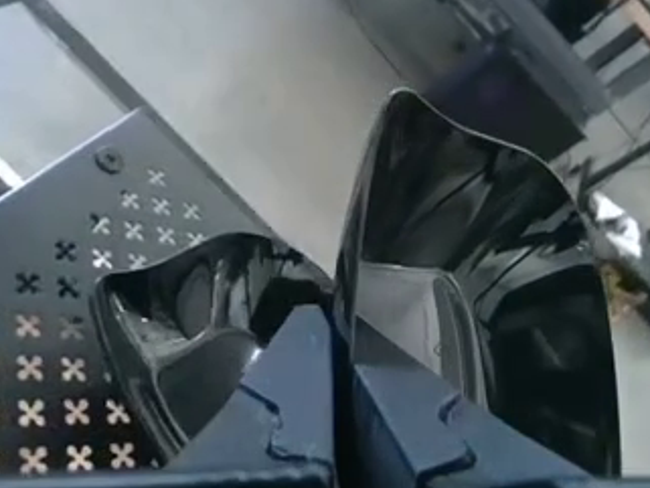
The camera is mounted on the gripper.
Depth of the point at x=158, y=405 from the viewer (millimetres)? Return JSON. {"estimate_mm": 156}
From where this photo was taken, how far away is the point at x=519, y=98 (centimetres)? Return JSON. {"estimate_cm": 242.2}
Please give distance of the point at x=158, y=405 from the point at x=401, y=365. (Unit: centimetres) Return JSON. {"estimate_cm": 8.9}
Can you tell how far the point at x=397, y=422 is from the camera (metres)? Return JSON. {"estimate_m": 0.071}
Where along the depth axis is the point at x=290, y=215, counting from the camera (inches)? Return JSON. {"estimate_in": 72.5}
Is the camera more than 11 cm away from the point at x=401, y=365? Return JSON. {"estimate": false}
